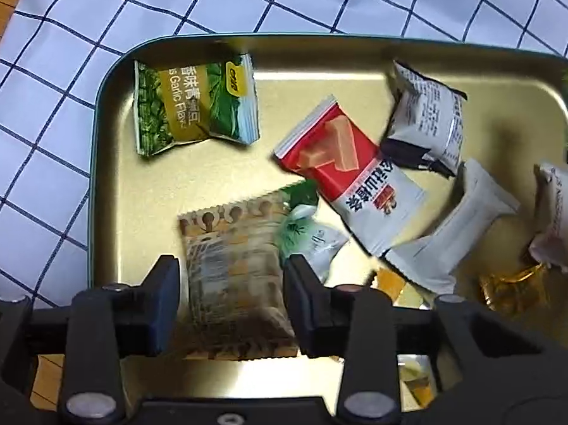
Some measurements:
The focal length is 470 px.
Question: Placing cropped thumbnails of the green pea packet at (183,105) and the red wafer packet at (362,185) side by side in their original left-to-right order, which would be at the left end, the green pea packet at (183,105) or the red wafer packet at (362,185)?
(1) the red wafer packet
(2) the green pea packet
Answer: 2

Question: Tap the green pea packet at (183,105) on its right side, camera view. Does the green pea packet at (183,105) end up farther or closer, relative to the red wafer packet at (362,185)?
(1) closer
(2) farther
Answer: 2

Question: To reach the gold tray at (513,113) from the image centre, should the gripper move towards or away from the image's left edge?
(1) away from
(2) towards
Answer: 1

